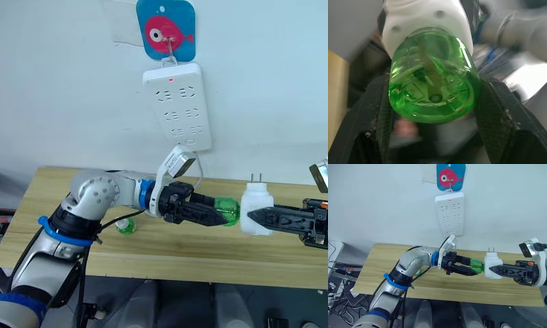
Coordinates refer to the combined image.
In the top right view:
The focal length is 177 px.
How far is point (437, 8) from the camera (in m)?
0.098
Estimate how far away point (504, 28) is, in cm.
26.5
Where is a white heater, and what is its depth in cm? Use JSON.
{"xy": [422, 12], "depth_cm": 9.8}
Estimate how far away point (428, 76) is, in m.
0.075
